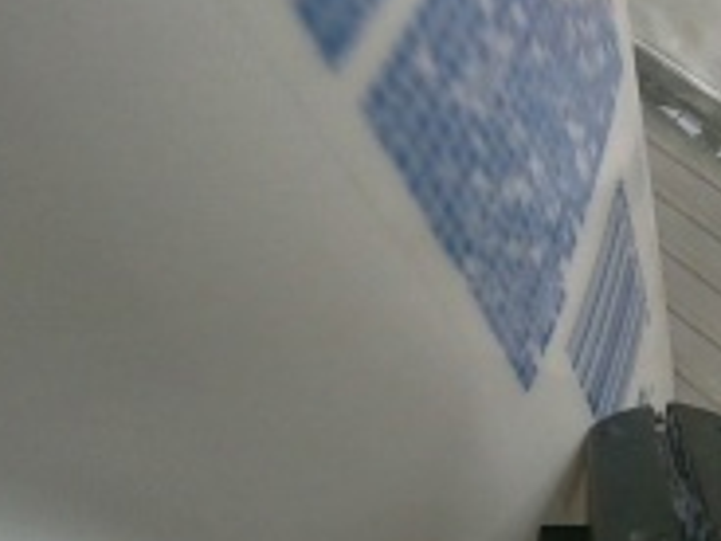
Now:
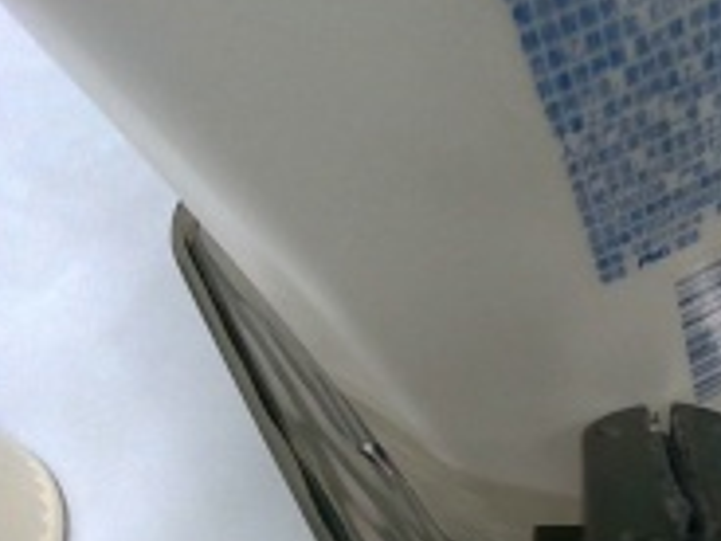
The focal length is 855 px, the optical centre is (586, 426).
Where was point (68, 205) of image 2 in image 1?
out of view
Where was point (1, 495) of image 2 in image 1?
out of view
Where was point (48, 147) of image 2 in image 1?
out of view
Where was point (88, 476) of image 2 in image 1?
out of view
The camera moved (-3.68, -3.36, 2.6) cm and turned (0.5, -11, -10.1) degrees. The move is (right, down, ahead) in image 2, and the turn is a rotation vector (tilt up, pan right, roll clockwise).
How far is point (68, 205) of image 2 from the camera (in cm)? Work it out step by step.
Match in image 1: out of view, so can't triangulate
Depth by eye ≈ 22.5 cm
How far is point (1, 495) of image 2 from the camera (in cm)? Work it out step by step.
Match in image 1: out of view, so can't triangulate
Depth by eye ≈ 16.9 cm
